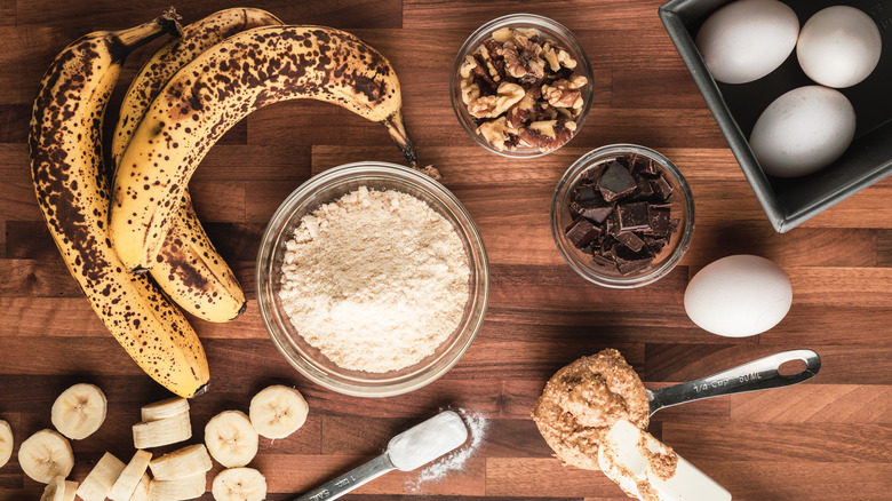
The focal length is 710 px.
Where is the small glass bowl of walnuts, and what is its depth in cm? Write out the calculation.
Location: (522, 86)
Endpoints: (512, 157), (531, 14)
Size in the image = √((531 − 512)² + (157 − 14)²) = 144 px
Physical size ≈ 7.6 cm
Distance = focal length × physical size ÷ size in the image = 710 × 7.6 ÷ 144 = 37.5 cm
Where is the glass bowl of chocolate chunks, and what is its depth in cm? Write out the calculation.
Location: (622, 216)
Endpoints: (587, 279), (658, 152)
Size in the image = √((658 − 587)² + (279 − 152)²) = 145 px
Physical size ≈ 7.7 cm
Distance = focal length × physical size ÷ size in the image = 710 × 7.7 ÷ 145 = 37.7 cm
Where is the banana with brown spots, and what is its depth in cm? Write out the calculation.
Location: (90, 200)
Endpoints: (63, 53), (169, 389)
Size in the image = √((169 − 63)² + (389 − 53)²) = 352 px
Physical size ≈ 17.3 cm
Distance = focal length × physical size ÷ size in the image = 710 × 17.3 ÷ 352 = 34.9 cm
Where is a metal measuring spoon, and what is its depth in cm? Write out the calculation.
Location: (739, 380)
Endpoints: (650, 400), (819, 359)
Size in the image = √((819 − 650)² + (400 − 359)²) = 174 px
Physical size ≈ 9.7 cm
Distance = focal length × physical size ÷ size in the image = 710 × 9.7 ÷ 174 = 39.6 cm
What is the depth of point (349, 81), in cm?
35.5
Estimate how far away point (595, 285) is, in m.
0.406
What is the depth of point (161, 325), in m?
0.375
